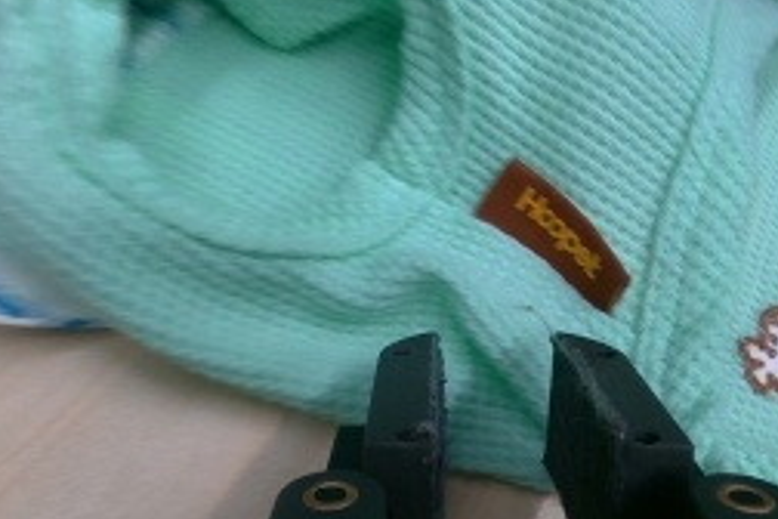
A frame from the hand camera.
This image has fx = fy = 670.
[INFO] the small brown tag length (millimetres): 26
[INFO] est. distance the small brown tag located at (526, 208) to the green fabric located at (226, 143) (millimetres): 50
[INFO] range to the green fabric (millimetres): 109
